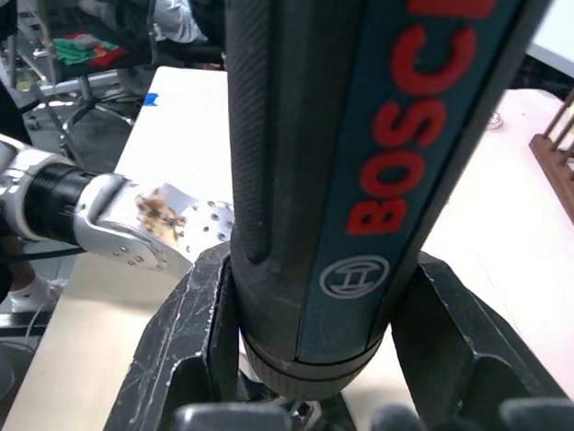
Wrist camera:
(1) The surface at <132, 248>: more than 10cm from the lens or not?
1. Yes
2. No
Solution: 1
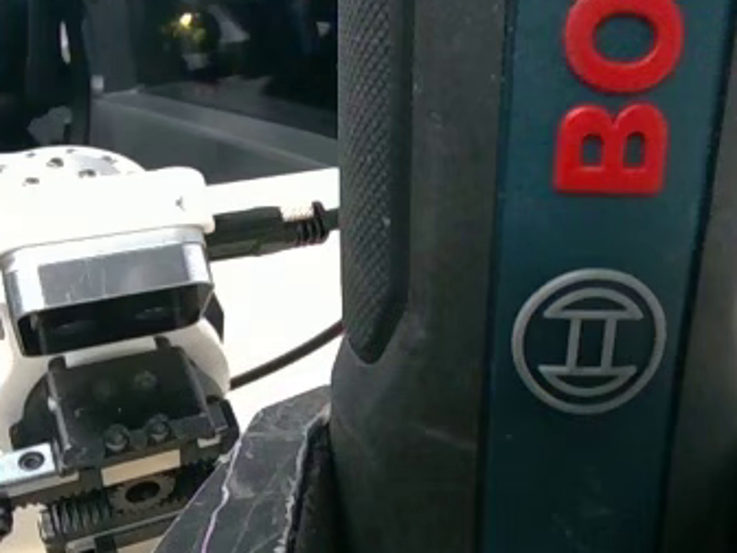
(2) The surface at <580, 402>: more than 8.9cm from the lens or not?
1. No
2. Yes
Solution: 1
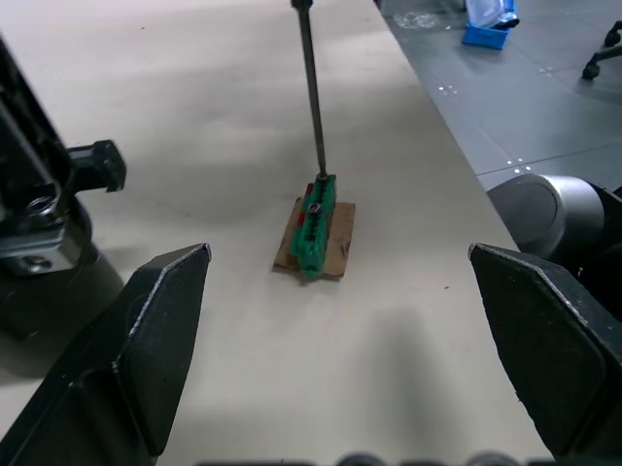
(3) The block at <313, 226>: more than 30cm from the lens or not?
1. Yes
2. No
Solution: 2
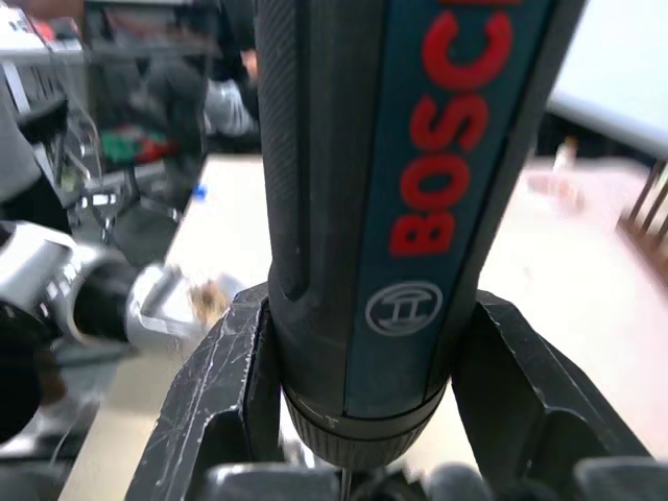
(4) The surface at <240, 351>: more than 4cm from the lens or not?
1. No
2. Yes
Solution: 2
